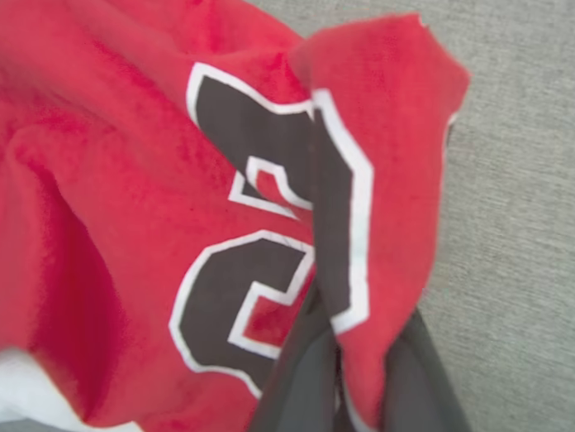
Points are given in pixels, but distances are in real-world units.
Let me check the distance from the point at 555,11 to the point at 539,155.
~5.5 cm
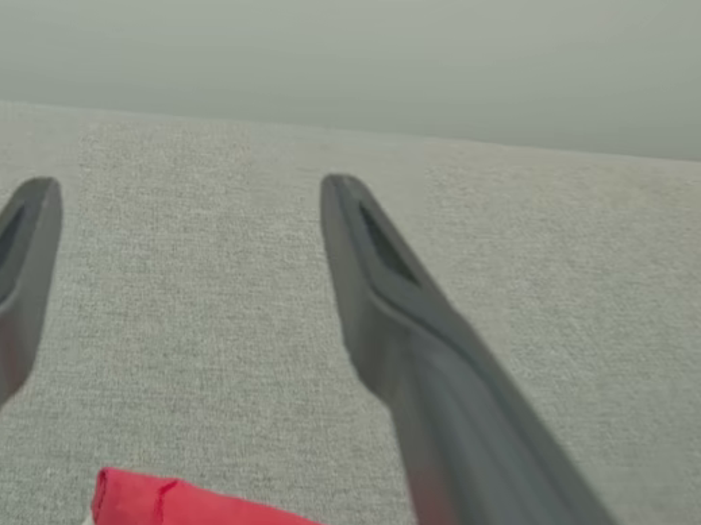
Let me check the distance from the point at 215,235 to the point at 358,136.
~18.1 cm
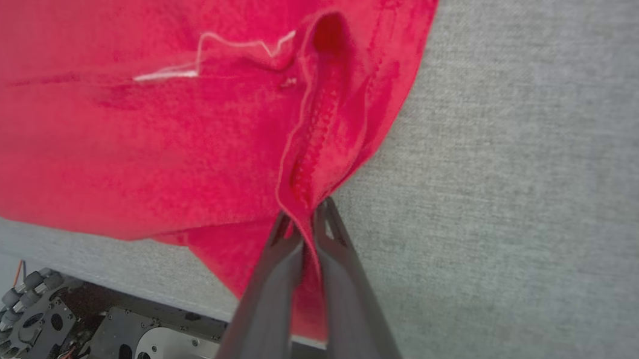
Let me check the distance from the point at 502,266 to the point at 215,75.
~12.0 cm
